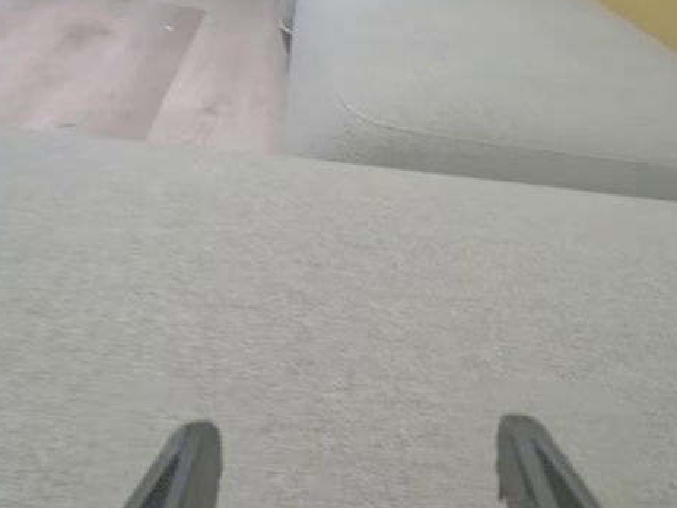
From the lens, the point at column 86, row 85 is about 65.3 in away.
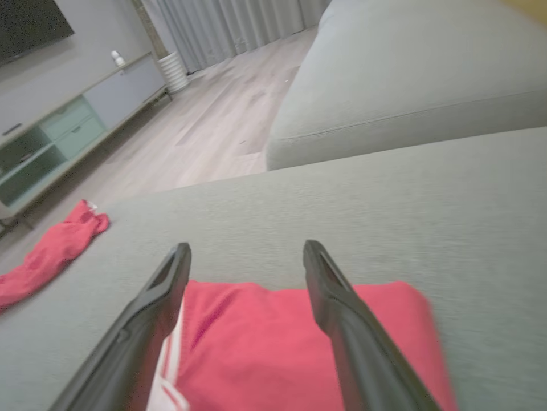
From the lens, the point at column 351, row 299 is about 3.1 in away.
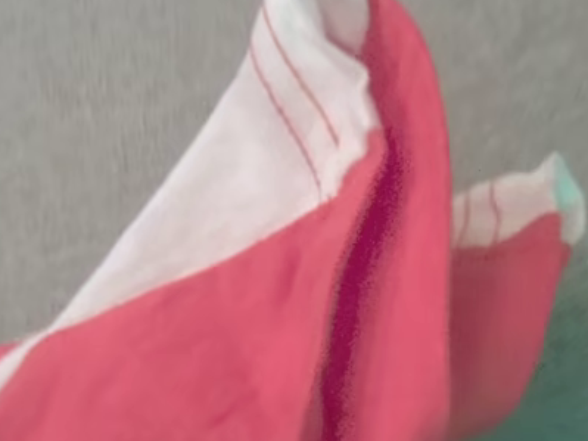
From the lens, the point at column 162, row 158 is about 7.5 in away.
